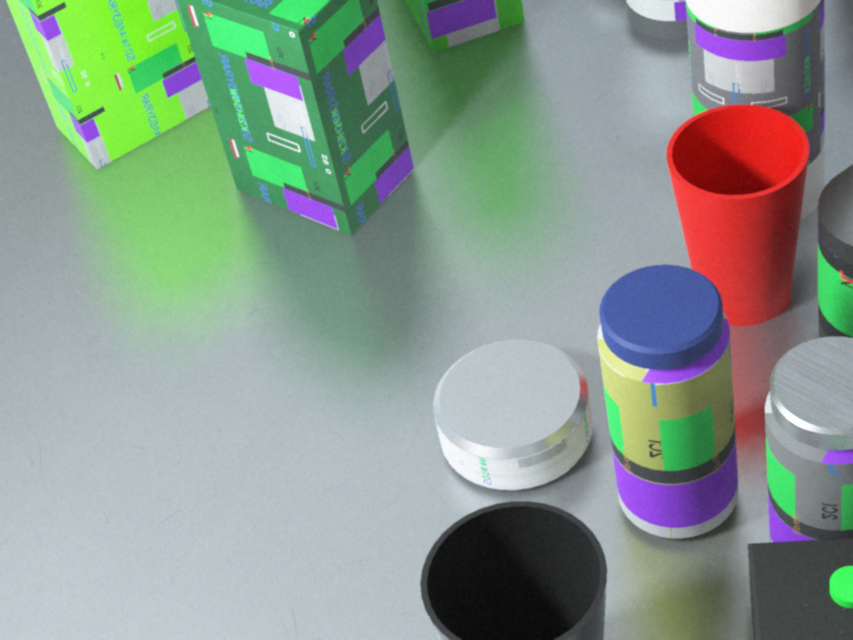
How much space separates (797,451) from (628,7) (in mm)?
484

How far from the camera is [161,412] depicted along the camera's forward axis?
1.074m

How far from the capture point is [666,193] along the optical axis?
1132mm

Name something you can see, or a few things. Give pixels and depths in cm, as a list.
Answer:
- jar (669, 399): 86.7 cm
- cup (743, 225): 97.7 cm

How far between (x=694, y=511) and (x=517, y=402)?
117 millimetres

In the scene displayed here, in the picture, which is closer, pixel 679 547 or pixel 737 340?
pixel 679 547

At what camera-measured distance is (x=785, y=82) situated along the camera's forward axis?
1017mm

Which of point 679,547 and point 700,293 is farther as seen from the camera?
point 679,547

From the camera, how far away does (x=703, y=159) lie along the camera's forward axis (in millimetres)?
1027

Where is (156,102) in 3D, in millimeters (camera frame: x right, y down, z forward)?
(-182, -146, 1233)

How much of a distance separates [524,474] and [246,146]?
30.8 centimetres

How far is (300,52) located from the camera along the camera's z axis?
3.434 feet

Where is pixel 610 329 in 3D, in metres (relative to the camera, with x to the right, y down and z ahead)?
(0.087, 0.004, 0.861)

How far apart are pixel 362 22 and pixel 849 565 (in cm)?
43.4

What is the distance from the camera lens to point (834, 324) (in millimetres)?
997

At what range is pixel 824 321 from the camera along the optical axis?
3.311 feet

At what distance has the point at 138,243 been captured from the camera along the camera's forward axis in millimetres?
1178

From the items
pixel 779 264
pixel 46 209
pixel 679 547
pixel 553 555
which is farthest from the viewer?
pixel 46 209
